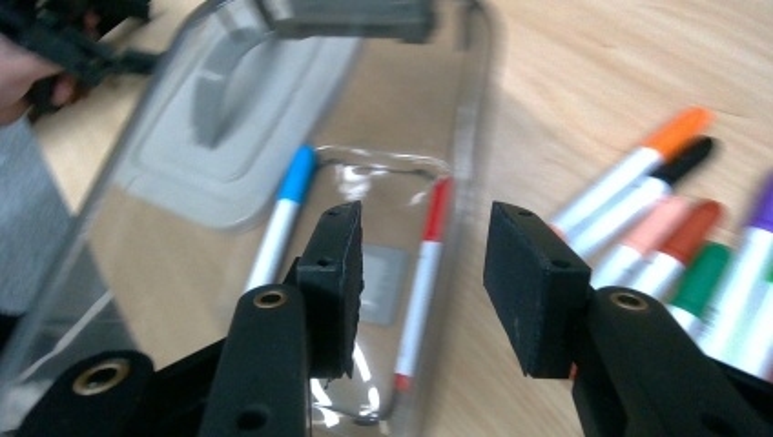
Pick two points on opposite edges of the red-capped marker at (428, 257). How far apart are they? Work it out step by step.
True size ≈ 13.7 cm
Edges: (400, 391), (446, 179)
Size in the image = sqrt((446 - 400)^2 + (391 - 179)^2) = 217 px
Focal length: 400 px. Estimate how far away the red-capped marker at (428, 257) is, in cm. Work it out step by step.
Depth = focal length * true size / size in the image = 400 * 13.7 / 217 = 25.3 cm
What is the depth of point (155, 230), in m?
0.321
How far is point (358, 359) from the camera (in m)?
0.249
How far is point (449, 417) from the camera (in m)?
0.229
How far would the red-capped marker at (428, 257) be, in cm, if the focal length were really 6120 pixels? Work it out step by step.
Depth = focal length * true size / size in the image = 6120 * 13.7 / 217 = 386.4 cm
